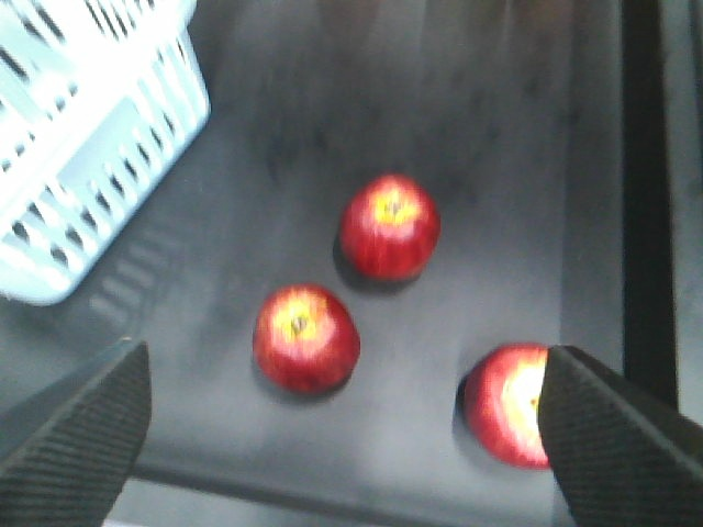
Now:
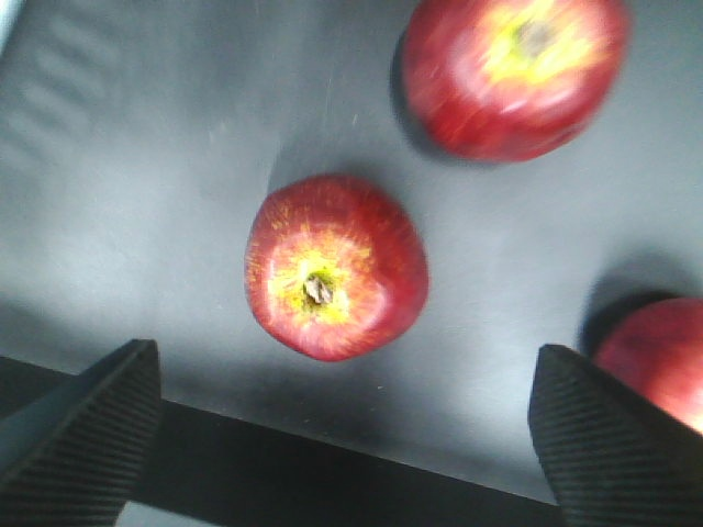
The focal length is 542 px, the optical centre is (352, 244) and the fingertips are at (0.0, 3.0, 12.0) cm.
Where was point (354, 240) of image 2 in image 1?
[318, 300]
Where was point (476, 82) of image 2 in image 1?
[371, 224]
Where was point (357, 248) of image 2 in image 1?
[319, 303]
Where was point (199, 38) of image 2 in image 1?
[226, 236]
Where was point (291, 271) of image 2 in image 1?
[285, 312]
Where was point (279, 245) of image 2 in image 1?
[280, 300]
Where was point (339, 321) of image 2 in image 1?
[311, 338]
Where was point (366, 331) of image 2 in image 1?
[325, 346]
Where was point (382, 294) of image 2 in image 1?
[333, 324]
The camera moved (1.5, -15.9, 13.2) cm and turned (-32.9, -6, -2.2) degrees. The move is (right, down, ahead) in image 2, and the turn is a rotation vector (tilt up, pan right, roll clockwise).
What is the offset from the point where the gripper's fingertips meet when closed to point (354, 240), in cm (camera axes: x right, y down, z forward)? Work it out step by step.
Same point in image 1: (318, 300)
Lens distortion: small
With the camera's turn undone = (318, 300) rotated by (32.9, 6, 2.2) degrees = (380, -33)
Parallax in y = -33 - 240 = -273 px
Pixels from centre = -33 - 244 = -277 px
Depth = (focal length * move down - pixels from centre * move ahead) / parallax = (542 * (-15.9) - (-277) * 13.2) / (-273) = (-8617.8 - (-3656.4)) / (-273) = -4961.4 / (-273) = 18.2 cm
Right of the camera = (x - centre x) * depth / focal length = (354 - 352) * 18.2 / 542 = 0.1 cm
Down from the camera = (y - centre y) * depth / focal length = (240 - 244) * 18.2 / 542 = -0.1 cm
From the fingertips = (right, down, depth) - fingertips = (0.1, -0.1, 18.2) - (0.0, 3.0, 12.0) = (0.1, -3.1, 6.2) cm
Would the fingertips close on that exact spot? no
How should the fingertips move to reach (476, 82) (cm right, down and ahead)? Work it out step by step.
Same point in image 1: (371, 224)
Lens distortion: small
With the camera's turn undone = (371, 224) rotated by (32.9, 6, 2.2) degrees = (449, -136)
Parallax in y = -136 - 82 = -218 px
Pixels from centre = -136 - 244 = -380 px
Depth = (focal length * move down - pixels from centre * move ahead) / parallax = (542 * (-15.9) - (-380) * 13.2) / (-218) = (-8617.8 - (-5016)) / (-218) = -3601.8 / (-218) = 16.5 cm
Right of the camera = (x - centre x) * depth / focal length = (476 - 352) * 16.5 / 542 = 3.8 cm
Down from the camera = (y - centre y) * depth / focal length = (82 - 244) * 16.5 / 542 = -4.9 cm
From the fingertips = (right, down, depth) - fingertips = (3.8, -4.9, 16.5) - (0.0, 3.0, 12.0) = (3.8, -7.9, 4.5) cm
Would the fingertips close on that exact spot? no
